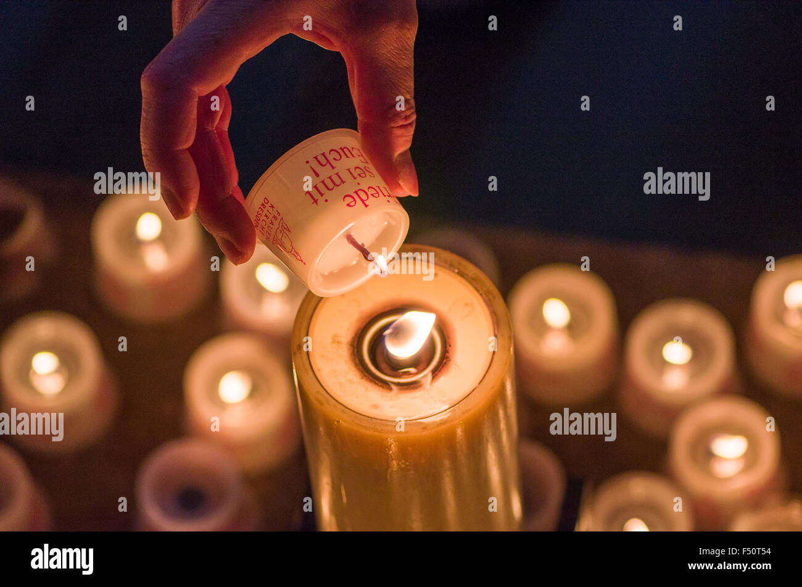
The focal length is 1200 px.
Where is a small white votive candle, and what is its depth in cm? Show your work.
Pixel: (243, 400)
Opposite edges: (208, 341), (278, 464)
Span in the image = sqrt((278 - 208)^2 + (464 - 341)^2) = 142 px
Actual span ≈ 6.0 cm
Distance = focal length * actual span / span in the image = 1200 * 6.0 / 142 = 50.7 cm
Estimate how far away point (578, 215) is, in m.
0.609
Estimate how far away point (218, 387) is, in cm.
50.9
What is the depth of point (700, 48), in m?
0.670
